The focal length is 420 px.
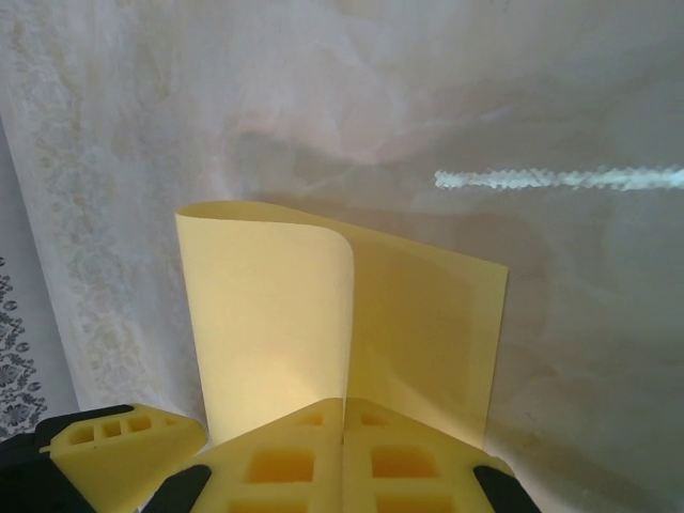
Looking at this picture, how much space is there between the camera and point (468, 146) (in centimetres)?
7.8

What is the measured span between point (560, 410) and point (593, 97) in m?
0.05

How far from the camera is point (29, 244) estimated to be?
1.743ft

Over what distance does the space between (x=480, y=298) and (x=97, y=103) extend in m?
0.23

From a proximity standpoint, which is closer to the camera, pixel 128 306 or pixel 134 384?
pixel 128 306

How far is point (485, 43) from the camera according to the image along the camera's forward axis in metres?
0.07

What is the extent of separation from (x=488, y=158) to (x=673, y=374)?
4.4cm

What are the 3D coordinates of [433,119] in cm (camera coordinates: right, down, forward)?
(1.8, -2.8, 8.1)

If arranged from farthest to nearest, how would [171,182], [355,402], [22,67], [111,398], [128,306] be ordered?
[111,398] > [22,67] > [128,306] > [171,182] > [355,402]

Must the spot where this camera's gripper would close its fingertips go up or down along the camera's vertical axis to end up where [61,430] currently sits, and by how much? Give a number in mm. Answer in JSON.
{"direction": "down", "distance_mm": 40}

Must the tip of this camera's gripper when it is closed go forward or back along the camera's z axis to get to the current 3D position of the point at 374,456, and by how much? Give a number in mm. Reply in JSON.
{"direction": "back", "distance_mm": 24}

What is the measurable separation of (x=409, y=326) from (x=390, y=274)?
0.51 inches

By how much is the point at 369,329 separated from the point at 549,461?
0.157 feet

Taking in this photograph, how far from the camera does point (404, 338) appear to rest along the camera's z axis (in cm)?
10.0

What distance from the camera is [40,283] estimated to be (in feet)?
1.78

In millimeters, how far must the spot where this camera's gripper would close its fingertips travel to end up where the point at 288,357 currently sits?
28

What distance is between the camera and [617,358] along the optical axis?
67 mm

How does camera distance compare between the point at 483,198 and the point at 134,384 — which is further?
the point at 134,384

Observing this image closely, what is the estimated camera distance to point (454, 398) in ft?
0.31

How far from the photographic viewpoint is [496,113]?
7.2 centimetres

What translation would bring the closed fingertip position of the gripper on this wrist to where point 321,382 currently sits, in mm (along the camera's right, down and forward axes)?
(-6, -3, 18)

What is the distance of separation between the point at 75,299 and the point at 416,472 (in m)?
0.43

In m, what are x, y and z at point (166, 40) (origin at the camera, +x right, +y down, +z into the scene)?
(-0.064, -0.081, 0.152)

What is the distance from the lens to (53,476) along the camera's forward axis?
0.16 metres

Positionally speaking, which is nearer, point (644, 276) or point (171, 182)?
point (644, 276)

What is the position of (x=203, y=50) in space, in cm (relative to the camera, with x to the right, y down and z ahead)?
(-4.5, -6.8, 13.5)

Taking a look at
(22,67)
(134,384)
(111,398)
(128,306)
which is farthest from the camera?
(111,398)
